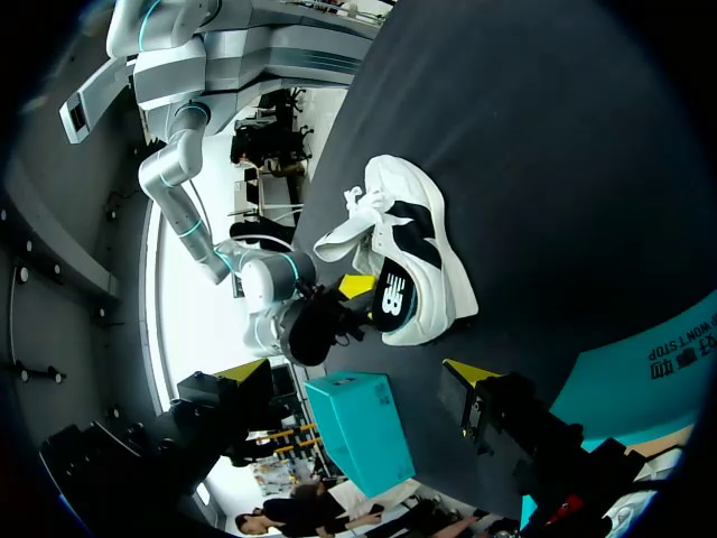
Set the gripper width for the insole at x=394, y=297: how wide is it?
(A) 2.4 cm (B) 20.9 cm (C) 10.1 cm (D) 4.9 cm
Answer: (D) 4.9 cm
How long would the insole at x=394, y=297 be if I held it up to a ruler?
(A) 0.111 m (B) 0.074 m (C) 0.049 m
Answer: (B) 0.074 m
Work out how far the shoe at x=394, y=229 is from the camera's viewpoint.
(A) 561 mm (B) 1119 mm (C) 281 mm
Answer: (C) 281 mm
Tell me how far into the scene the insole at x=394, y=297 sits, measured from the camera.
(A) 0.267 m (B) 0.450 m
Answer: (A) 0.267 m
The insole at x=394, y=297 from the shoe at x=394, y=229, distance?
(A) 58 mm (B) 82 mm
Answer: (B) 82 mm
